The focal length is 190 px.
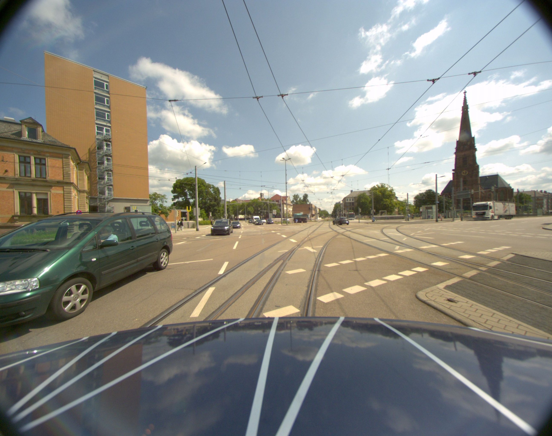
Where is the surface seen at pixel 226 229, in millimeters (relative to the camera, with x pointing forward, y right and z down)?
(18599, -4807, 912)

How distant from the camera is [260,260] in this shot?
783 centimetres

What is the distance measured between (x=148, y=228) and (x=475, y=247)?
14.3 metres

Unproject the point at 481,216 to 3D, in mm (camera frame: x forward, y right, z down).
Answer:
(39156, 41213, -696)

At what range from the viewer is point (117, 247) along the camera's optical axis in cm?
457

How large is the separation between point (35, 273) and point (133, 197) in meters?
59.1

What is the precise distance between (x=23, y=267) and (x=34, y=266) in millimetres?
155

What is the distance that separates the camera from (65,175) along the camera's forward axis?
23.8 metres

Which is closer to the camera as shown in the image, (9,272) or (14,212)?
(9,272)

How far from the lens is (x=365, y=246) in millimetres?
11309

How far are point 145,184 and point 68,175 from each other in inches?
1198

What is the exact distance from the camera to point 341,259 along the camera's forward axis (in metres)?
7.90

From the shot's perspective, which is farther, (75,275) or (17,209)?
(17,209)

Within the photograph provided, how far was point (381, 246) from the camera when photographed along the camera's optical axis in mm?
10856

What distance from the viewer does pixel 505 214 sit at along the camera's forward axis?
42570 millimetres

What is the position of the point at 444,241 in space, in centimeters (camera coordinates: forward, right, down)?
(1258, 1086, 136)

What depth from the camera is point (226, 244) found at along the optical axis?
40.5 ft

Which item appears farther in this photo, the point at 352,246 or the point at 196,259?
the point at 352,246

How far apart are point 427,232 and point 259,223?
123 ft

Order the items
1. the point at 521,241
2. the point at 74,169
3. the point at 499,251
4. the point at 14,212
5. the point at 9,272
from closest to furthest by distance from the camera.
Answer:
the point at 9,272
the point at 499,251
the point at 521,241
the point at 14,212
the point at 74,169

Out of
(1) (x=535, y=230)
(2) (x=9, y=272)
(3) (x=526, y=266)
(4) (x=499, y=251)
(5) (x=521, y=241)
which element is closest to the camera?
(2) (x=9, y=272)

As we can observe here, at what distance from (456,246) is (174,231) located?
33002mm

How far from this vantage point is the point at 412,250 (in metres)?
9.80
